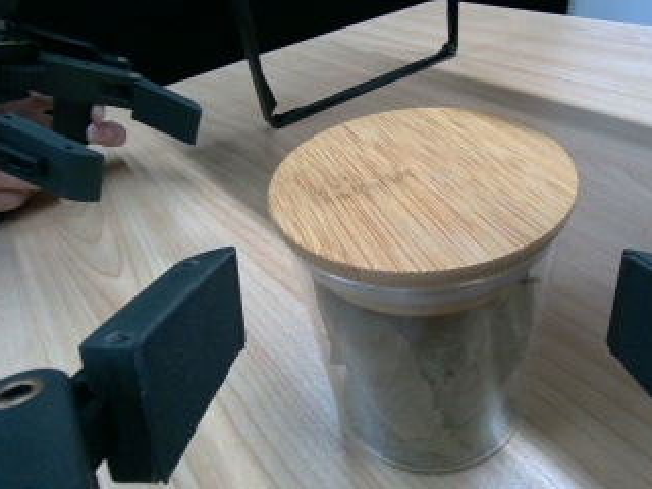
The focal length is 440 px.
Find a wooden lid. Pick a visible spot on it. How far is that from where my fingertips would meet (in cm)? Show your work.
Where the fingertips would meet: at (421, 277), depth ≈ 11.2 cm
Wooden lid: at (420, 198), depth ≈ 9.0 cm
Ahead = object depth − fingertip depth = 9.0 − 11.2 = -2.2 cm
Right of the fingertips ≈ -0.2 cm
Down from the fingertips ≈ -1.8 cm
Straight-line distance = √(ahead² + right² + down²) = √((-2.2)² + (-0.2)² + (-1.8)²) = 2.8 cm
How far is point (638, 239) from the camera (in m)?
0.196
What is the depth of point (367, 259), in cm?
7.8
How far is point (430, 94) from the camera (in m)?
0.344
